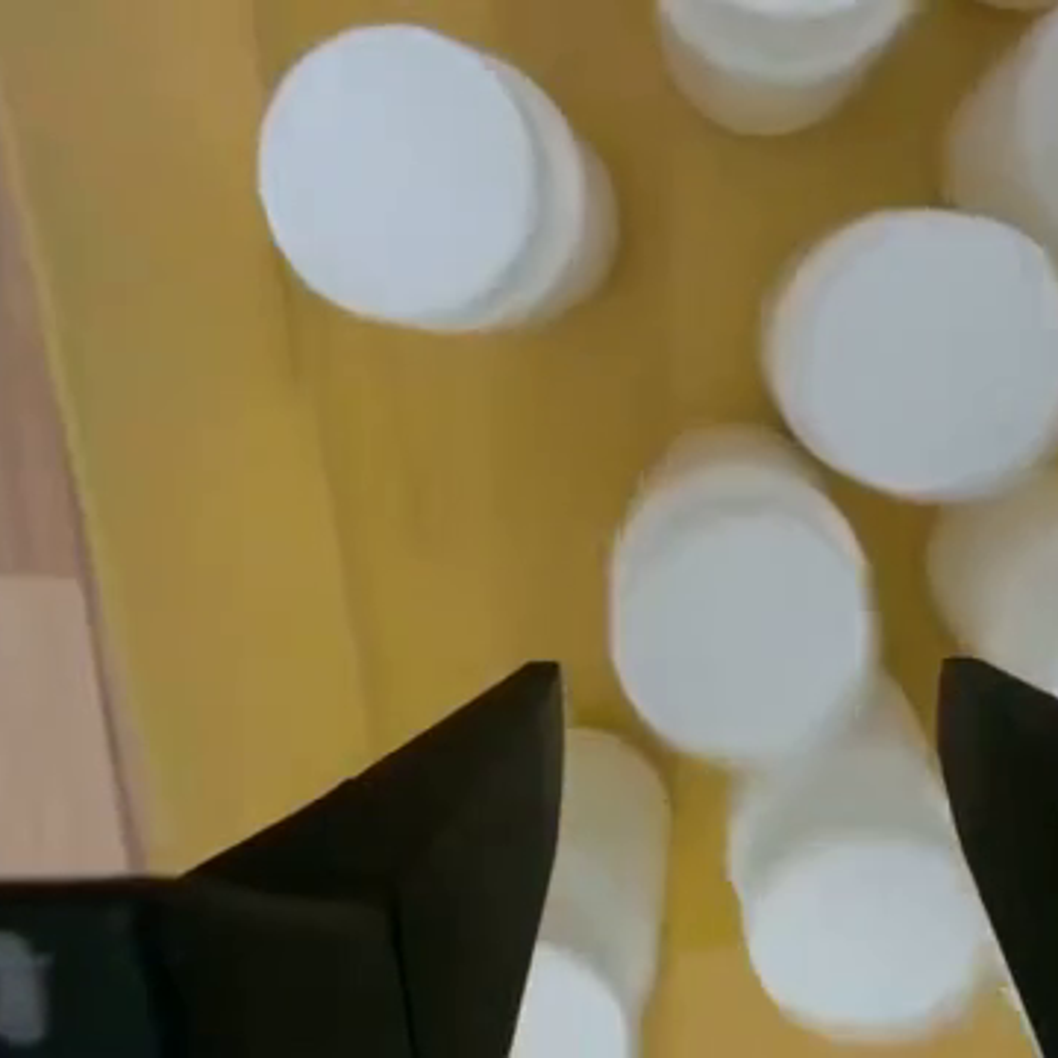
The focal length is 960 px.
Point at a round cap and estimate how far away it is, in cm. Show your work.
Position in the image: (404, 210)
Edge pixels: (260, 176), (536, 176)
Apparent size = 536 - 260 = 276 px
Actual size: about 3.5 cm
Depth = focal length * actual size / apparent size = 960 * 3.5 / 276 = 12.2 cm
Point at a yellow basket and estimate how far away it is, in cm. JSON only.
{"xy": [357, 483], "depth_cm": 20.1}
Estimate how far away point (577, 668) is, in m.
0.208
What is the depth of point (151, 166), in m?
0.187
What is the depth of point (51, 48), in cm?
18.3
